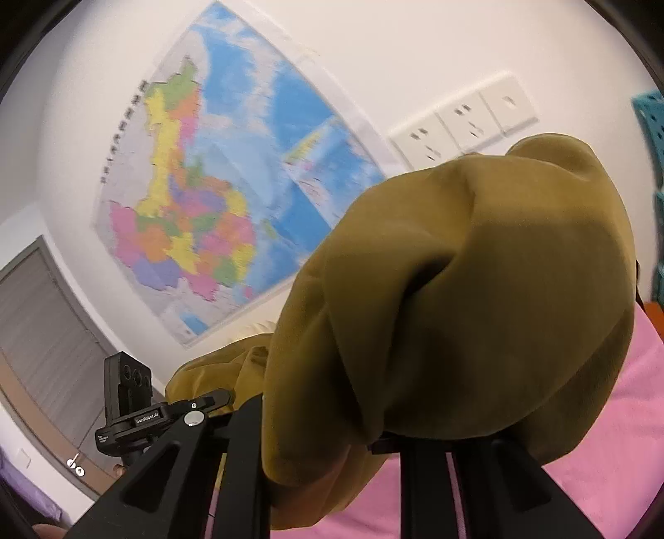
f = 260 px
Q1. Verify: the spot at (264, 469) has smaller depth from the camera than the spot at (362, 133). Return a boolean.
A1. true

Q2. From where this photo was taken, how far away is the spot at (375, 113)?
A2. around 33.2 cm

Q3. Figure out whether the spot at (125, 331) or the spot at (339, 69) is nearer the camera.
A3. the spot at (339, 69)

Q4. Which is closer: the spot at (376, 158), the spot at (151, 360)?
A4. the spot at (376, 158)

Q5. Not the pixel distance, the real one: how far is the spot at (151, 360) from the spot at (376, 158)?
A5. around 136.2 cm

